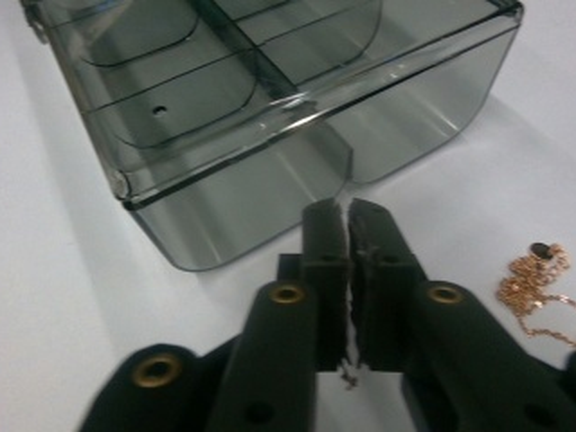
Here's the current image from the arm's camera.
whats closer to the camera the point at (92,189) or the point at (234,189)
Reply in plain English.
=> Of the point at (92,189) and the point at (234,189), the camera is closer to the point at (234,189).
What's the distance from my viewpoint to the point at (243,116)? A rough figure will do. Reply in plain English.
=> Along the camera's viewing axis, the point at (243,116) is 158 mm out.
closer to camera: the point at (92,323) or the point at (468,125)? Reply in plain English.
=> Between the point at (92,323) and the point at (468,125), the lens is nearest to the point at (92,323).
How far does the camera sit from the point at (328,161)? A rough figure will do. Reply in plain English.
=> The camera is separated from the point at (328,161) by 114 mm.
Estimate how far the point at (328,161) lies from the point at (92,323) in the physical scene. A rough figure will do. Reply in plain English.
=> The real-world distance between the point at (92,323) and the point at (328,161) is approximately 86 mm.
